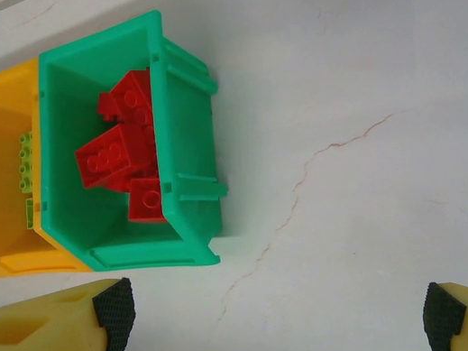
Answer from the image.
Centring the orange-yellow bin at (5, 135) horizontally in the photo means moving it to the right.
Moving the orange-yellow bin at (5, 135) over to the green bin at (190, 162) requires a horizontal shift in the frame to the right.
